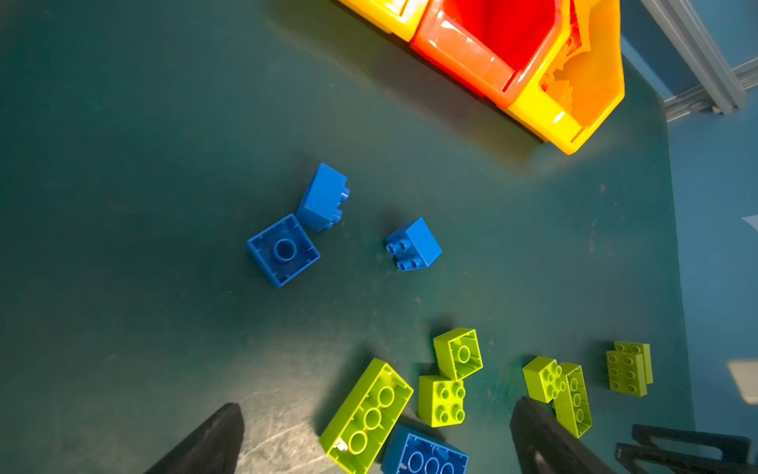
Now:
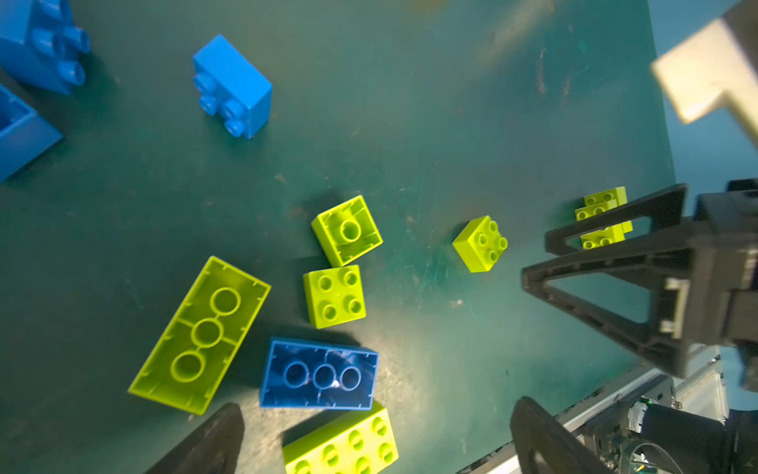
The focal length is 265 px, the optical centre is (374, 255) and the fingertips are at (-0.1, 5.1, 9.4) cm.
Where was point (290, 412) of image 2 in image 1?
out of view
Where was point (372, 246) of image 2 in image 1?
[476, 369]
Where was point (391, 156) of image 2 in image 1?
[486, 292]
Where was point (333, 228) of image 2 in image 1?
[454, 350]
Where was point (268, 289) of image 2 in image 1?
[413, 393]
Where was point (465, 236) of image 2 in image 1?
[534, 368]
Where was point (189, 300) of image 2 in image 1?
[368, 393]
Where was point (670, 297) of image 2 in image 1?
out of view
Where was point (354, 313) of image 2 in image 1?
[458, 419]
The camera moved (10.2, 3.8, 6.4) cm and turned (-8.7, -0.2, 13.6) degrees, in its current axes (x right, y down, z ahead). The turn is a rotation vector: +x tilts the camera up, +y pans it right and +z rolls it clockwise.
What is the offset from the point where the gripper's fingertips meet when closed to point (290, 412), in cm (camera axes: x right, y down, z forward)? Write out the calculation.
Same point in image 1: out of view, so can't triangulate
Depth ≈ 16.1 cm
Right of the camera ≈ -5.1 cm
Down from the camera ≈ 8.9 cm
Offset = (right, down, depth) - fingertips = (-5.1, 8.9, 16.1) - (-0.1, 5.1, 9.4) = (-5.0, 3.8, 6.7) cm
Between the fingers? no
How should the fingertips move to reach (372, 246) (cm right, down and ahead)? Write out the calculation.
Same point in image 1: (476, 369)
Lens distortion: small
With the camera's turn undone = (476, 369) rotated by (8.7, 0.2, -13.6) degrees = (491, 299)
Parallax in x = 491 - 372 = 119 px
Pixels from centre = 491 - 374 = 117 px
Depth = (focal length × move right - pixels from centre × move ahead) / parallax = (265 × 10.2 - 117 × 6.4) / 119 = (2703 - 748.8) / 119 = 1954.2 / 119 = 16.4 cm
Right of the camera = (x - centre x) × depth / focal length = (372 - 374) × 16.4 / 265 = -0.1 cm
Down from the camera = (y - centre y) × depth / focal length = (246 - 255) × 16.4 / 265 = -0.6 cm
Offset = (right, down, depth) - fingertips = (-0.1, -0.6, 16.4) - (-0.1, 5.1, 9.4) = (0.0, -5.7, 7.0) cm
Between the fingers? no
